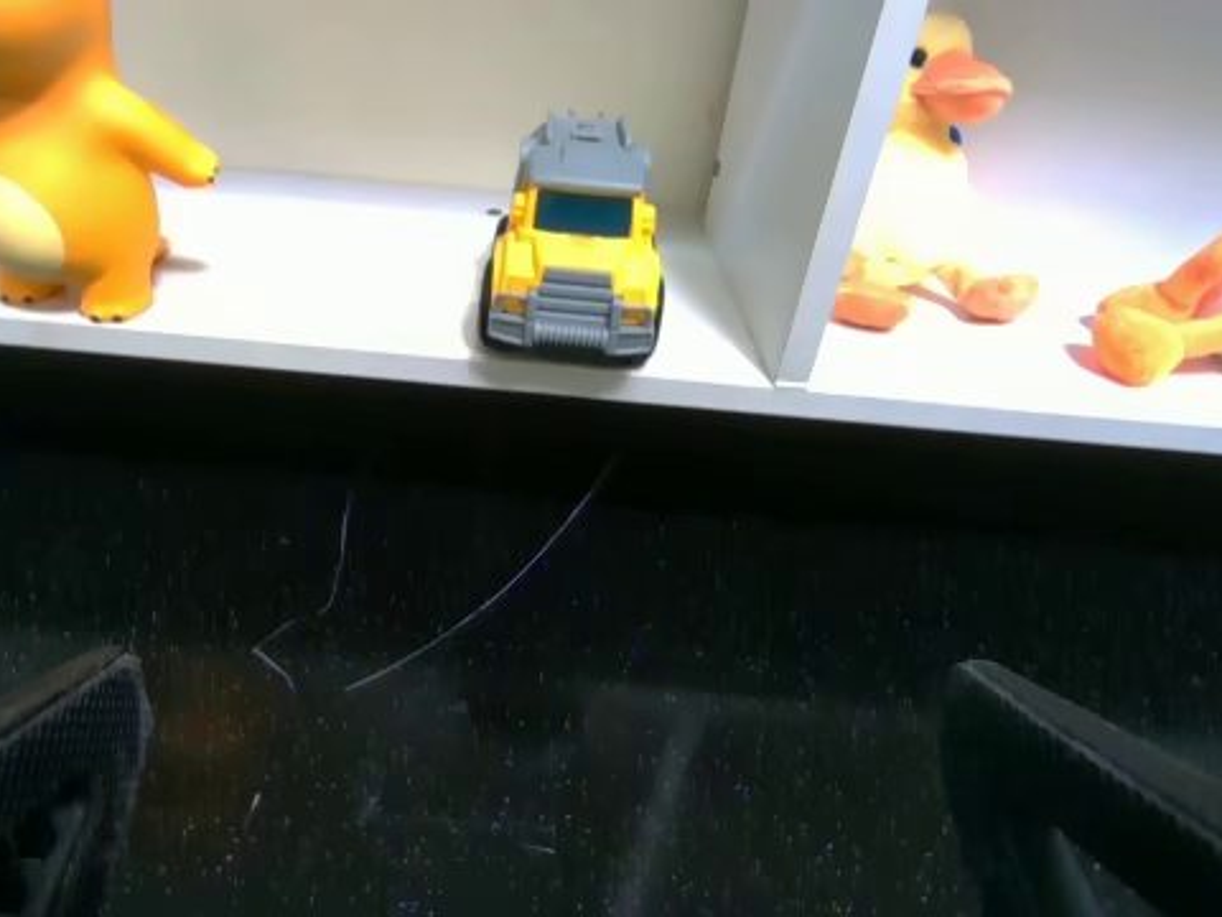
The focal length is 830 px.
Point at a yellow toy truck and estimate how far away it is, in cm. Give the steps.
Position in the image: (574, 289)
Edges: (498, 229), (655, 246)
Apparent size = √((655 − 498)² + (246 − 229)²) = 158 px
Physical size ≈ 5.4 cm
Depth = focal length × physical size / apparent size = 830 × 5.4 / 158 = 28.4 cm
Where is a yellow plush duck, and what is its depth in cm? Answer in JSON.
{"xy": [912, 230], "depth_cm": 33.4}
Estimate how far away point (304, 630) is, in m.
0.310
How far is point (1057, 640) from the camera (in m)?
0.334
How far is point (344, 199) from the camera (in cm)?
42.1
